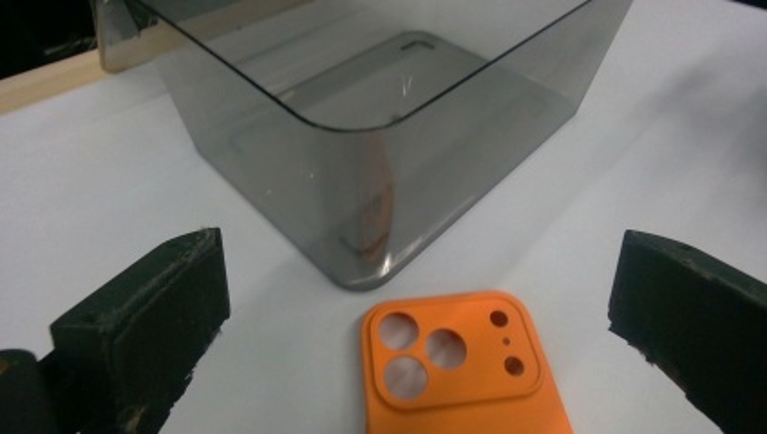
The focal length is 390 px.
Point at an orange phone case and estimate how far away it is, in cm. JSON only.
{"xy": [485, 393], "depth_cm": 14.6}
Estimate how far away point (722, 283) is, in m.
0.063
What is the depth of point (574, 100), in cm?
24.8
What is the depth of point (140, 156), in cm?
24.1
